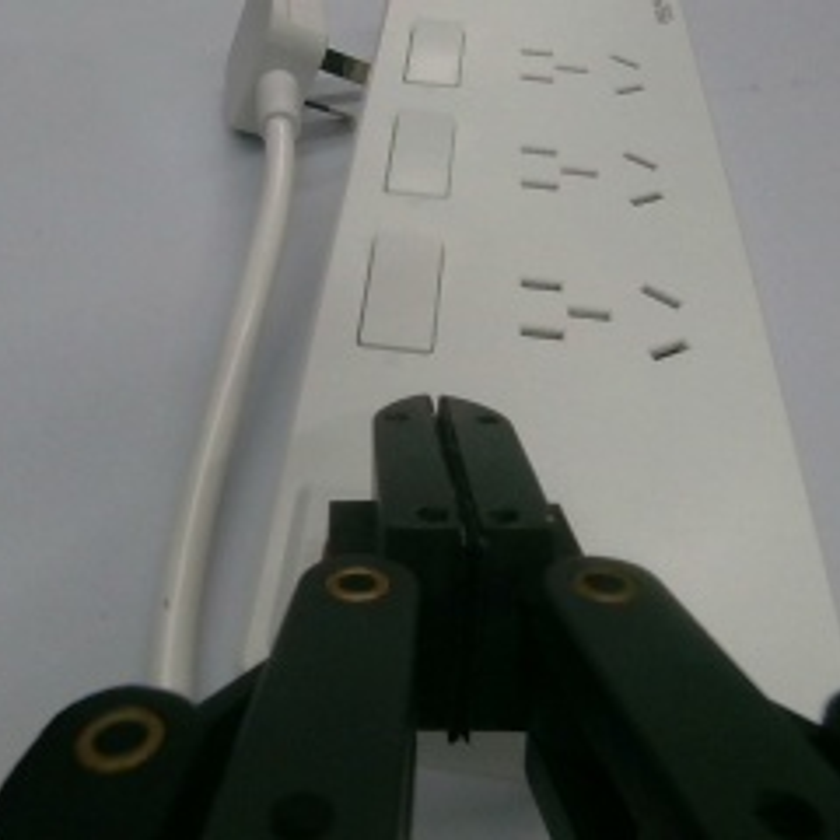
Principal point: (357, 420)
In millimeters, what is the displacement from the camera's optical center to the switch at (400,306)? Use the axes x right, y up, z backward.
(8, 21, -143)
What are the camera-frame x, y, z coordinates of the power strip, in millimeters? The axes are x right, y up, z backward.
(35, 25, -147)
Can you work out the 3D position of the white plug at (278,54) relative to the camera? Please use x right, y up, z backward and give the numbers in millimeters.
(-20, 92, -190)
